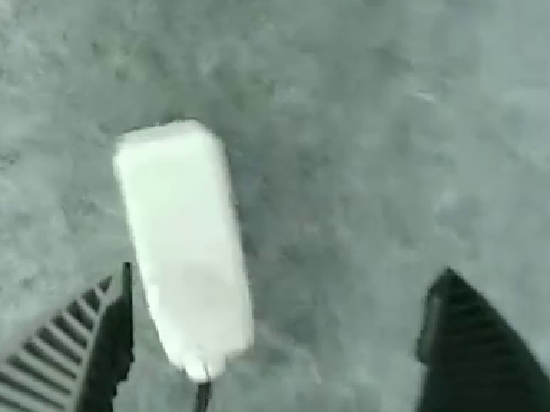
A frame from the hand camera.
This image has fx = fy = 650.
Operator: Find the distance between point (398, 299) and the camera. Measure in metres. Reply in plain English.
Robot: I'd estimate 0.172 metres.
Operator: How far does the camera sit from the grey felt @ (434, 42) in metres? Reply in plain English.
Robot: It's roughly 0.158 metres from the lens.
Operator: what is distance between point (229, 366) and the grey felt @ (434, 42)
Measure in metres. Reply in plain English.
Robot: 0.095 metres or so.
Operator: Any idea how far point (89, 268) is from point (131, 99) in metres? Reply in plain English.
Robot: 0.043 metres or so.
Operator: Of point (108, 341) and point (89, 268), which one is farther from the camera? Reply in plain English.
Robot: Point (89, 268), it's more distant.
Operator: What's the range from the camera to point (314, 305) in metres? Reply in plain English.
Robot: Point (314, 305) sits about 0.168 metres away.
